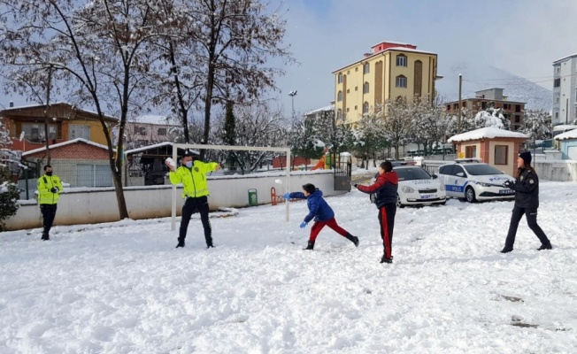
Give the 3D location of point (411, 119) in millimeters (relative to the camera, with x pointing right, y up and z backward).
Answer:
(12433, 5790, -45750)

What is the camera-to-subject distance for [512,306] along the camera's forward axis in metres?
4.95

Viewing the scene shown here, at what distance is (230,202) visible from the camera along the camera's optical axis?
60.5 feet

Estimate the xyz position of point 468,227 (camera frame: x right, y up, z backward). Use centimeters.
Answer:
(413, -115, -1034)

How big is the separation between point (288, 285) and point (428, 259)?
2.70m

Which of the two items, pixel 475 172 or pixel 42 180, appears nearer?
pixel 42 180

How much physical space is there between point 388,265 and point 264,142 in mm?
32319

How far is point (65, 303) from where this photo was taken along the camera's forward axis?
5.34 m

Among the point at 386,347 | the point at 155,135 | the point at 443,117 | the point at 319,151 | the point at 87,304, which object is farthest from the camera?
the point at 155,135

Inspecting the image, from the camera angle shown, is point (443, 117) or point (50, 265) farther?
point (443, 117)

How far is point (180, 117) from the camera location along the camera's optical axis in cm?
1747

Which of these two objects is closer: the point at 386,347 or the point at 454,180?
the point at 386,347

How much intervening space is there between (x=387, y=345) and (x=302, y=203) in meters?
15.2

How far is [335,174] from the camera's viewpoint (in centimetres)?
2302

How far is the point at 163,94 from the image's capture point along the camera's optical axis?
1652 centimetres

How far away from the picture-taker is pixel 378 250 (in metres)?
8.18

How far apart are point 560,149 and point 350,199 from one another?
20.5 metres

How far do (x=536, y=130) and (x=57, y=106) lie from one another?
6151 cm

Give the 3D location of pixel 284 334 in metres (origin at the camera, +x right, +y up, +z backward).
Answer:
(-0.04, -1.48, -4.26)

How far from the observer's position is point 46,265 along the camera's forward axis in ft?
25.0

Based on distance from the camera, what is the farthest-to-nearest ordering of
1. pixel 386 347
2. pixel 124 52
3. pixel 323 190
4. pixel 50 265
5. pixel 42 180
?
pixel 323 190 > pixel 124 52 > pixel 42 180 > pixel 50 265 > pixel 386 347

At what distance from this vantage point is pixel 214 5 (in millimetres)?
16016

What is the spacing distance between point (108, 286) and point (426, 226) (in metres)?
7.62
